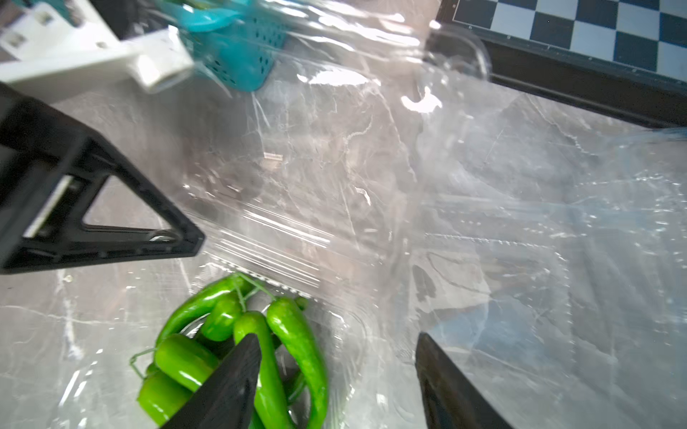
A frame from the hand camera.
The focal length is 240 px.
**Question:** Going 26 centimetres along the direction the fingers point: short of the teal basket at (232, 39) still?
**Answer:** No

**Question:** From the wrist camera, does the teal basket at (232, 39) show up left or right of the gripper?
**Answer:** Left

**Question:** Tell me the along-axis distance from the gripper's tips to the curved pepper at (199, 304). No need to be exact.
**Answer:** 8 centimetres

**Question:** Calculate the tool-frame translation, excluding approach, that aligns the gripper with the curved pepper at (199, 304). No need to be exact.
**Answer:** 11 centimetres to the left, then 6 centimetres down

